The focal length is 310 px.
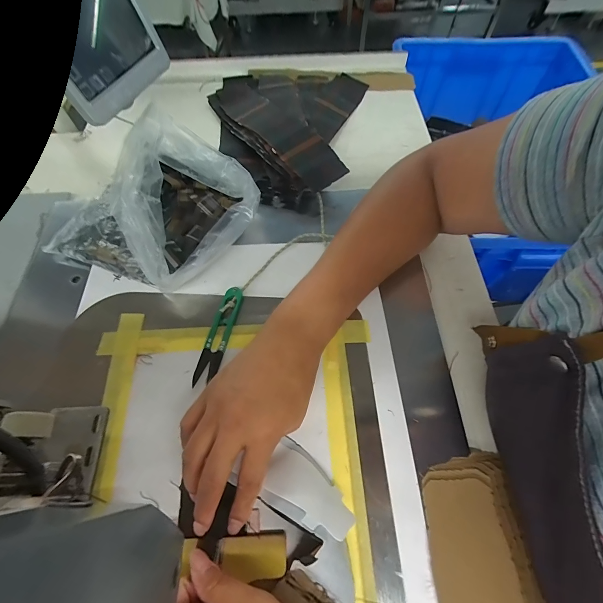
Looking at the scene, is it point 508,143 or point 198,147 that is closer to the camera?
point 508,143

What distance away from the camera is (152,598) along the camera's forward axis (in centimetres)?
12.5

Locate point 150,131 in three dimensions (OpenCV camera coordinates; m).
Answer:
(-0.161, -0.181, 0.334)

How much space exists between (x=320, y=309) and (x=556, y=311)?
0.164m

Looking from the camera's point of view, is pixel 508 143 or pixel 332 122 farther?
pixel 332 122

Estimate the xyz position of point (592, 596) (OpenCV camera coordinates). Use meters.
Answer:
(0.156, 0.158, 0.168)

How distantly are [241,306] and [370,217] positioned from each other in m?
0.161

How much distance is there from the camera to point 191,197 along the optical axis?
0.391 metres

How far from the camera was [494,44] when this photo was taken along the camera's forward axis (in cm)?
67.6

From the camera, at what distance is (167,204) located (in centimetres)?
38.5

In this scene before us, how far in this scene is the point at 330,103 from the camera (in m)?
0.490

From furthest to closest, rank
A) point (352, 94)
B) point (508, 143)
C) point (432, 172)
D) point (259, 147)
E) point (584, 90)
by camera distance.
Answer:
point (352, 94)
point (259, 147)
point (432, 172)
point (508, 143)
point (584, 90)

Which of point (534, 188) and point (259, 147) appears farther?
point (259, 147)

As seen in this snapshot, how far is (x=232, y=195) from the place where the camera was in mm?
378

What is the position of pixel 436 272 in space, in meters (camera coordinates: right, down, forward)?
(0.155, -0.033, 0.358)

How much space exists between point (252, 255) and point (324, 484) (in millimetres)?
243

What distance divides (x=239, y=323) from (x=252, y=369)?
89 millimetres

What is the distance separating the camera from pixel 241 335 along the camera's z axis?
31.9 cm

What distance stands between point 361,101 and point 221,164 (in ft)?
0.991

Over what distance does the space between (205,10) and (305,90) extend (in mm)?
1745

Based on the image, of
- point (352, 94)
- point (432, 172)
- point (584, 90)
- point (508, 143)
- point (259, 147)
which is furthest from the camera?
point (352, 94)

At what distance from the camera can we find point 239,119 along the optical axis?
1.516ft

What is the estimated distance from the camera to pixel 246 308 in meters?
0.334
